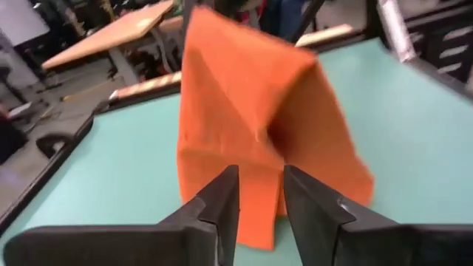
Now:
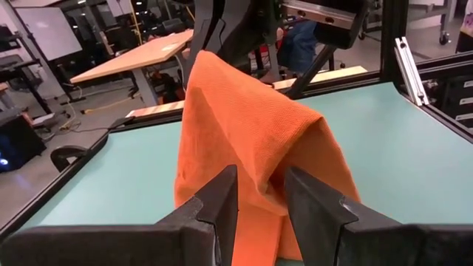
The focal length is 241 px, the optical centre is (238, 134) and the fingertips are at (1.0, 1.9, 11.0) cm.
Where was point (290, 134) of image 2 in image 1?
[287, 81]
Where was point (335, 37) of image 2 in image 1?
out of view
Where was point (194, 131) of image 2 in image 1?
[194, 93]
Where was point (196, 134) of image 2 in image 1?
[197, 94]
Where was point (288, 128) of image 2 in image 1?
[284, 75]
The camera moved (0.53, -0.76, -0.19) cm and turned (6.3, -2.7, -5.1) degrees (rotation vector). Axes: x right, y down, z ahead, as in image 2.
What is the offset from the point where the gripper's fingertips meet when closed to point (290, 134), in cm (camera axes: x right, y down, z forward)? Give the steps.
Same point in image 1: (287, 81)
Lens distortion: small
Corrected for the turn = (287, 81) rotated by (-6.3, 2.7, 5.1) degrees = (301, 113)
Parallax in y = 113 - 134 = -21 px
Pixels from centre = 113 - 134 = -21 px
Depth = (focal length * move down - pixels from centre * move ahead) / parallax = (241 * (-0.76) - (-21) * (-0.19)) / (-21) = (-183.16 - 3.99) / (-21) = -187.15 / (-21) = 8.9 cm
Right of the camera = (x - centre x) * depth / focal length = (290 - 238) * 8.9 / 241 = 1.9 cm
Down from the camera = (y - centre y) * depth / focal length = (134 - 134) * 8.9 / 241 = 0.0 cm
Offset = (right, down, depth) - fingertips = (1.9, 0.0, 8.9) - (1.0, 1.9, 11.0) = (0.9, -1.9, -2.1) cm
Between the fingers? no
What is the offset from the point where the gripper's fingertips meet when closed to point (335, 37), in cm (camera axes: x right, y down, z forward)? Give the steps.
Same point in image 1: out of view, so can't triangulate
Depth by eye: about 17.5 cm
Right of the camera: about 7.1 cm
Down from the camera: about -7.2 cm
Offset = (right, down, depth) - fingertips = (7.1, -7.2, 17.5) - (1.0, 1.9, 11.0) = (6.1, -9.1, 6.5) cm
Between the fingers? no
